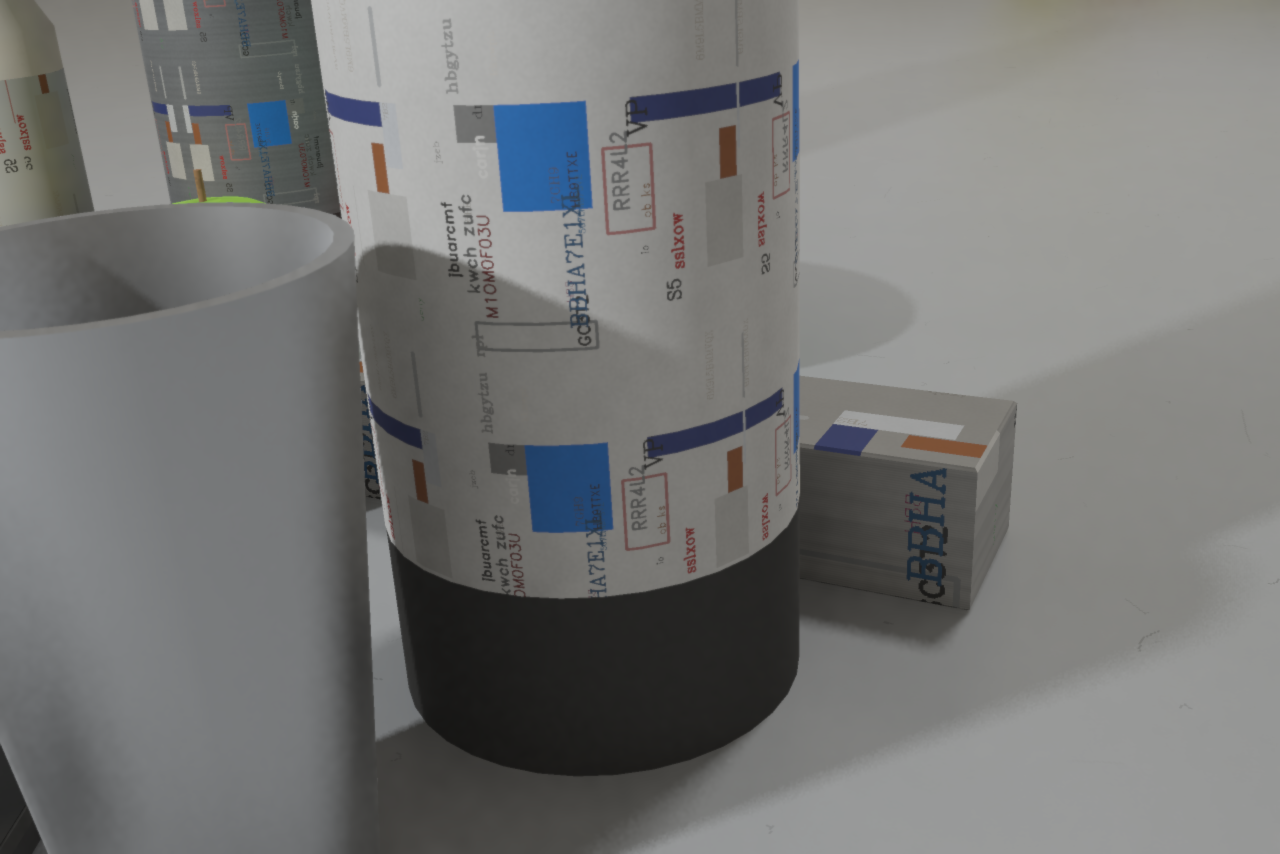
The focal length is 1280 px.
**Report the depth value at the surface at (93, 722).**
~17.5 centimeters

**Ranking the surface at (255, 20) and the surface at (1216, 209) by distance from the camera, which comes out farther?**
the surface at (1216, 209)

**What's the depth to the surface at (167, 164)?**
~53.6 centimeters

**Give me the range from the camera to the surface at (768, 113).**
~21.9 centimeters

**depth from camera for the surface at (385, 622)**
~30.7 centimeters

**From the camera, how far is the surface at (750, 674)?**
~25.5 centimeters

